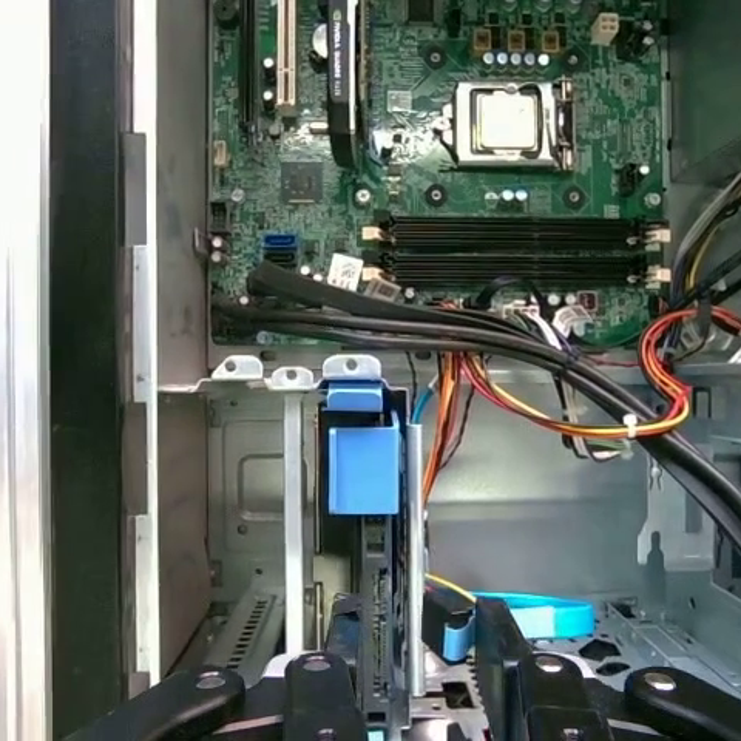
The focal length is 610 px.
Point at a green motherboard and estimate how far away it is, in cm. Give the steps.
Location: (281, 189)
Opposite edges: (212, 148), (664, 148)
Apparent size = 664 - 212 = 452 px
Physical size ≈ 24.5 cm
Depth = focal length * physical size / apparent size = 610 * 24.5 / 452 = 33.1 cm
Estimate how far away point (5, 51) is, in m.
0.334
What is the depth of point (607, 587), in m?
0.348
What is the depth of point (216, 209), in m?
0.317
